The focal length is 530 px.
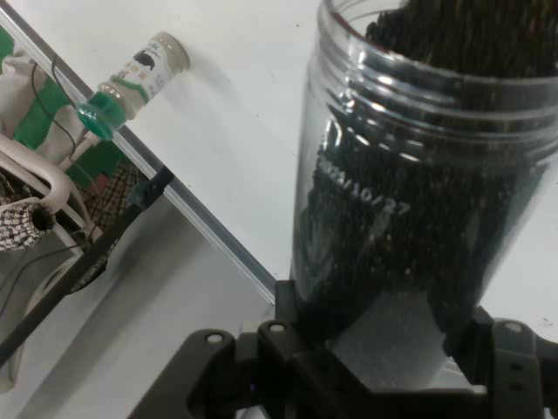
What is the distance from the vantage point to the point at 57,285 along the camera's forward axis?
0.732 metres

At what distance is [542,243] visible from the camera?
38.2cm

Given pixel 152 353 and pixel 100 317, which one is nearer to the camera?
pixel 152 353

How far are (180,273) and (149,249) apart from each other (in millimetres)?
355

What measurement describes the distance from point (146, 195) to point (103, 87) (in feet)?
1.239

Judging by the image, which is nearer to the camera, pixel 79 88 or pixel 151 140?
pixel 151 140

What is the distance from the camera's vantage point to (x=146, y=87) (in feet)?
1.465

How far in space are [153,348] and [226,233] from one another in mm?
633

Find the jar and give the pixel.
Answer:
[418, 183]

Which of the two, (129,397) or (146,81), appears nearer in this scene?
(146,81)

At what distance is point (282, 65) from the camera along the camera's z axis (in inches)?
15.67

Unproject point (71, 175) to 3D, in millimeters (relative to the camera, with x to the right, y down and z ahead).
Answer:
(-825, -137, 2117)

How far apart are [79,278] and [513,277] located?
580 mm

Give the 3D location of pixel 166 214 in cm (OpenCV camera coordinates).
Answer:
(-47.2, 2.0, 221.0)

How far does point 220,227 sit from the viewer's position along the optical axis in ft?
3.272

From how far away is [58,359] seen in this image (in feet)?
5.885

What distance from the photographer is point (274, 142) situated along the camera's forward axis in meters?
0.497

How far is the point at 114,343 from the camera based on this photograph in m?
1.635
